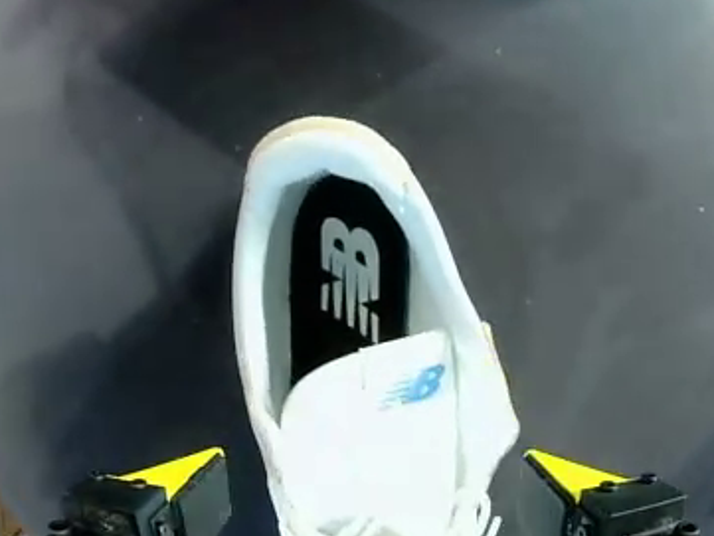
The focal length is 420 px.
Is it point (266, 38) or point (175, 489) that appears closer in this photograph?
point (175, 489)

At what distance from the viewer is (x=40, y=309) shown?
0.242 m

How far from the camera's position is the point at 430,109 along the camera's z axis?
0.242 m

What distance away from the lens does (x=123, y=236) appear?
24.3 centimetres

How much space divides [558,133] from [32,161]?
393 mm

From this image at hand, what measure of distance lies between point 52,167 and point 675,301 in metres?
0.464

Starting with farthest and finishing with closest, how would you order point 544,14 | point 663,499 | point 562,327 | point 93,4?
point 93,4
point 544,14
point 562,327
point 663,499

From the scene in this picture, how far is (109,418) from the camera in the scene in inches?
9.11

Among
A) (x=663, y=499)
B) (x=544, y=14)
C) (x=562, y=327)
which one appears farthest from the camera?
(x=544, y=14)

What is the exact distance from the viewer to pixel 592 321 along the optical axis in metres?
0.225

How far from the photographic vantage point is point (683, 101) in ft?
0.776

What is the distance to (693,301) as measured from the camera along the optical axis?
22.2 centimetres

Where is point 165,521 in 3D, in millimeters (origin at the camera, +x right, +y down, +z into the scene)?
(-40, 50, 66)

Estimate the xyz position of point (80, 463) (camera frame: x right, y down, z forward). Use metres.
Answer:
(-0.204, 0.136, 0.229)

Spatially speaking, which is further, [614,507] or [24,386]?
[24,386]

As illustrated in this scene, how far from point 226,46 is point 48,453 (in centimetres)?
32.8

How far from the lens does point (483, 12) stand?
24.9cm

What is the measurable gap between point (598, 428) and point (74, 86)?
0.463 metres

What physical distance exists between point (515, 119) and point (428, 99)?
0.185 ft

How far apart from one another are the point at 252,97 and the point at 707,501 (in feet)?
1.498

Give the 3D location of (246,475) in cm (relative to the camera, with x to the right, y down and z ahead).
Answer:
(-6.9, 12.5, 22.4)

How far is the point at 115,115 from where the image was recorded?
0.254m
